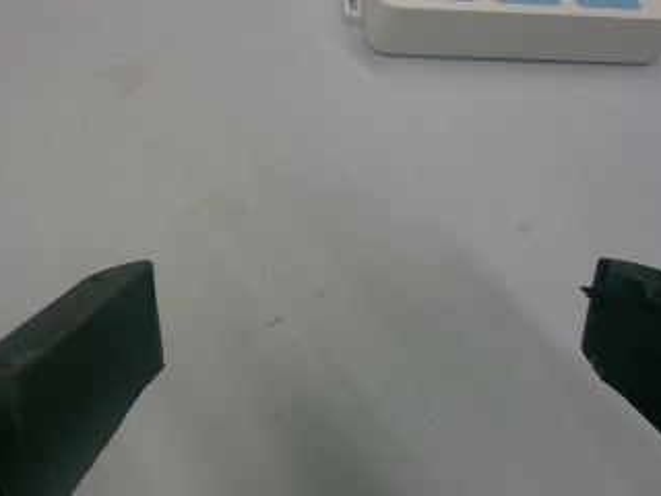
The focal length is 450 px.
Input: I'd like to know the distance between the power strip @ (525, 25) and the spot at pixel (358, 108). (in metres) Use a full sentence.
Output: The real-world distance between the power strip @ (525, 25) and the spot at pixel (358, 108) is approximately 0.092 m.
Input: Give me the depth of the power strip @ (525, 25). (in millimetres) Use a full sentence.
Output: The camera sees the power strip @ (525, 25) at a depth of 217 mm.
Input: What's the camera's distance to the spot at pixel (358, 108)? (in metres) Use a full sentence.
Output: The spot at pixel (358, 108) appears at a camera distance of 0.212 m.
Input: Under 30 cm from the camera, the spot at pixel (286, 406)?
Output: Yep.
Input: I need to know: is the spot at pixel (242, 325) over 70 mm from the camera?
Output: Yep.
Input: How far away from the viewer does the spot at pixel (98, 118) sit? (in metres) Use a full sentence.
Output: The camera is separated from the spot at pixel (98, 118) by 0.195 m.
